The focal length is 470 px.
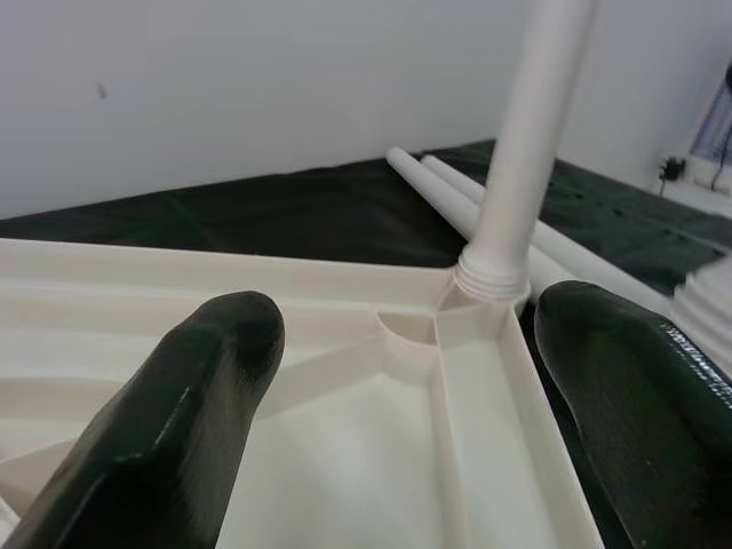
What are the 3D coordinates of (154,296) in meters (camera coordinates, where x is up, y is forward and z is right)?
(-0.015, 0.300, -0.139)

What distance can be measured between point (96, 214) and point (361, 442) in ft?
1.126

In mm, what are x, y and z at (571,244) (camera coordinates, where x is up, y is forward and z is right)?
(25, 403, 173)

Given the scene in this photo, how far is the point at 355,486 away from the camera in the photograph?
0.210 metres

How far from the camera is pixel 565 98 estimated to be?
10.46 inches

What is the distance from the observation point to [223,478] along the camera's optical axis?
0.071m

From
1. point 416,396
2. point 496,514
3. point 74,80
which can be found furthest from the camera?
point 74,80

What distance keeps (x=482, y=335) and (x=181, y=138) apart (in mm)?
355

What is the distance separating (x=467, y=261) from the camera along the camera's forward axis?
13.29 inches

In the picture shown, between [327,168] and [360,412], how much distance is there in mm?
410

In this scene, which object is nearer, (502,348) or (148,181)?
(502,348)

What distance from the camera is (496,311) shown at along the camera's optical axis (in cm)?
31.3

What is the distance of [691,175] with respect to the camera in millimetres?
1086

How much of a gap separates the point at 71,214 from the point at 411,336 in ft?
1.100

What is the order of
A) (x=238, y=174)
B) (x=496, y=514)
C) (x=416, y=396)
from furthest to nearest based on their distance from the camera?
(x=238, y=174), (x=416, y=396), (x=496, y=514)

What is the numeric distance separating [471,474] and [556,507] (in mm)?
38

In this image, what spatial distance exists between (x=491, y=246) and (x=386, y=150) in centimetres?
37.2

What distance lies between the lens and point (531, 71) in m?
0.261

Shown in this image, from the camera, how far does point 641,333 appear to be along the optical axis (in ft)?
0.237

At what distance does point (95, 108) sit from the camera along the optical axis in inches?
16.21

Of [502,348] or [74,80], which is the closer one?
[502,348]

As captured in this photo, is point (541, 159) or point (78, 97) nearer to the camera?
point (541, 159)

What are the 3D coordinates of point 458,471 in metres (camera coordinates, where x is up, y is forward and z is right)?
(-0.090, 0.213, 0.040)
